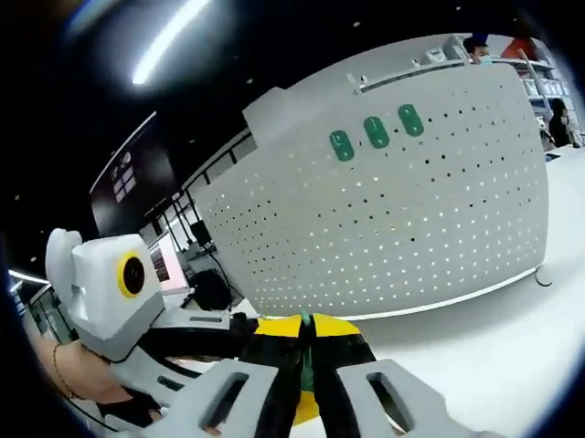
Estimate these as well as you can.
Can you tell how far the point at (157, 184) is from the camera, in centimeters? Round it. 50
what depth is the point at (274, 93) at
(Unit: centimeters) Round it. 253
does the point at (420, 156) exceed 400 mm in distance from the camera Nope.
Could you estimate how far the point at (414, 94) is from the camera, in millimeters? 179
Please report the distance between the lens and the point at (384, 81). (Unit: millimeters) 1608
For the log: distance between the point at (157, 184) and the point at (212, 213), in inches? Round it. 12
